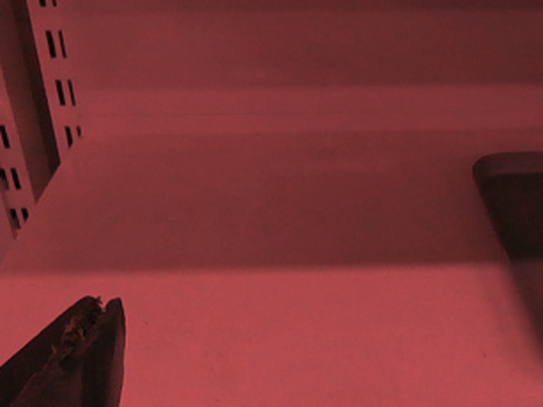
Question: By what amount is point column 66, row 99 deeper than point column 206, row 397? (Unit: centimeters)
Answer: 24.8 cm behind.

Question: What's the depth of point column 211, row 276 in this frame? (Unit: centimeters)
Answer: 52.1 cm or so.

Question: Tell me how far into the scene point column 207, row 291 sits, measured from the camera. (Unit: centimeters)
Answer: Point column 207, row 291 sits about 50.7 cm away.

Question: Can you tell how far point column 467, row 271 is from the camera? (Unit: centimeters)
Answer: About 50.2 cm.

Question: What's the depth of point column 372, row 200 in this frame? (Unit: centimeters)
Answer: It's about 58.7 cm away.

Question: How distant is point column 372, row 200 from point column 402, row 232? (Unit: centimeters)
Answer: The distance is about 4.9 cm.

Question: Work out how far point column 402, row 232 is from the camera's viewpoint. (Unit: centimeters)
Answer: Close to 54.9 cm.

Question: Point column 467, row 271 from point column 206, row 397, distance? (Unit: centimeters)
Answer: roughly 20.3 cm

